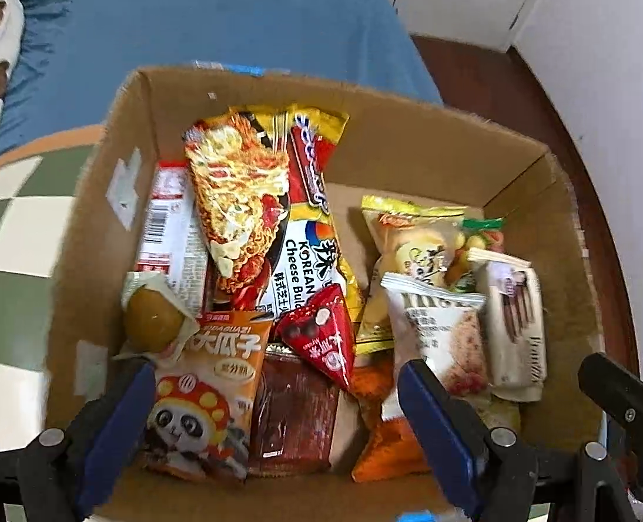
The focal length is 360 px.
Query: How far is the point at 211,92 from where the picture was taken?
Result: Depth: 20.4 cm.
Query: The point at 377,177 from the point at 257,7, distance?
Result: Just about 86.8 cm.
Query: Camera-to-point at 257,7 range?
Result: The point at 257,7 sits about 83.1 cm away.
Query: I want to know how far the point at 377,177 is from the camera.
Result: Its depth is about 29.4 cm.
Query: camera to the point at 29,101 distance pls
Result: 63.6 cm from the camera.
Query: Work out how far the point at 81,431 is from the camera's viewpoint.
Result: It's roughly 6.5 cm from the lens.
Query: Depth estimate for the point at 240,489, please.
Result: 17.3 cm or so.
